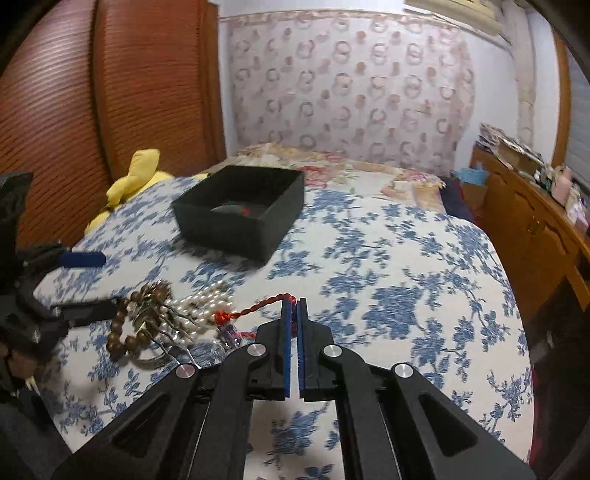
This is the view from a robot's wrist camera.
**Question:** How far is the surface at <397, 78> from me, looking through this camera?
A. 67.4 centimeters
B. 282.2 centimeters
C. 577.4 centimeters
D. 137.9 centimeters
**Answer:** D. 137.9 centimeters

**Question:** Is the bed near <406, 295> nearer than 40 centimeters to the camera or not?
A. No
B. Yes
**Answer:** B. Yes

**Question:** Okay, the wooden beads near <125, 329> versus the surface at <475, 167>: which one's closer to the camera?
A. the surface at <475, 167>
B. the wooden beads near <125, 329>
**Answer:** B. the wooden beads near <125, 329>

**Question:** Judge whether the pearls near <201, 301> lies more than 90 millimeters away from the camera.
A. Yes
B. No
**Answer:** A. Yes

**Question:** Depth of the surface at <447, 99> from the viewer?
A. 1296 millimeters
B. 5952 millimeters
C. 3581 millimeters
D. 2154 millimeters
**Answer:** A. 1296 millimeters

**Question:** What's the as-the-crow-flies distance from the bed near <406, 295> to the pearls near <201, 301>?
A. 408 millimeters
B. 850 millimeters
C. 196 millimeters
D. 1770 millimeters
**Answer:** C. 196 millimeters

